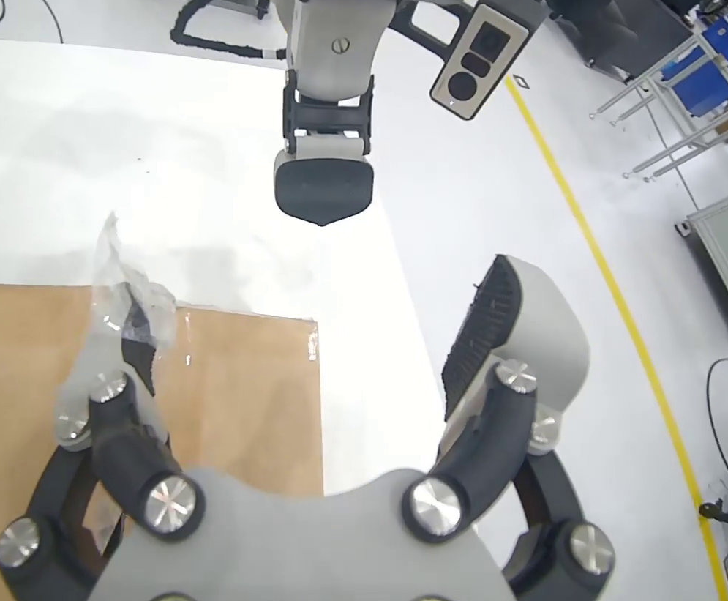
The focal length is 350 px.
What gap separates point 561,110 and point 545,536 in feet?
9.933

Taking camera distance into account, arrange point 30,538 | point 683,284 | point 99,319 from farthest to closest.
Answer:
1. point 683,284
2. point 99,319
3. point 30,538

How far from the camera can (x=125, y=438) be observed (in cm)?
6.4

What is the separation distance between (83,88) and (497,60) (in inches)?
20.33

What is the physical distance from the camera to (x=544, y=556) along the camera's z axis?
0.071 meters

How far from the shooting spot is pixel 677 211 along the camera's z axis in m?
2.813

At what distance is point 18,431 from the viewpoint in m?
0.163

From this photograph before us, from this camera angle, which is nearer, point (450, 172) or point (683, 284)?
point (450, 172)

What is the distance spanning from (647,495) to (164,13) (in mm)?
2839

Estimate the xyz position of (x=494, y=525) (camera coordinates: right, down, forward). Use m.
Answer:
(0.402, 0.712, 1.187)

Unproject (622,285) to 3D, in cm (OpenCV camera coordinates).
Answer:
(138.2, -7.3, 201.1)

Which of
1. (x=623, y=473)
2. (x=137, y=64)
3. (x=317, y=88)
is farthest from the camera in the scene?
(x=623, y=473)

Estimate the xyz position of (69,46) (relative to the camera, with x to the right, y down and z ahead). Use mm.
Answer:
(-416, -359, 397)

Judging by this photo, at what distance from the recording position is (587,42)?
2.978 m

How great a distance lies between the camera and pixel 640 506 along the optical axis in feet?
5.070

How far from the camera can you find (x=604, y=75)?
3.202 m

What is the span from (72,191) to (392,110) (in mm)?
1536

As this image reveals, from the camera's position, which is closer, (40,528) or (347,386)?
(40,528)

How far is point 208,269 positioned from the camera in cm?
40.0

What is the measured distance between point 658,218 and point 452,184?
1.922 meters

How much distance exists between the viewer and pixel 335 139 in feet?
0.605

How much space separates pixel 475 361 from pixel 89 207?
458 millimetres

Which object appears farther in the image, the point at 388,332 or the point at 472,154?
the point at 472,154
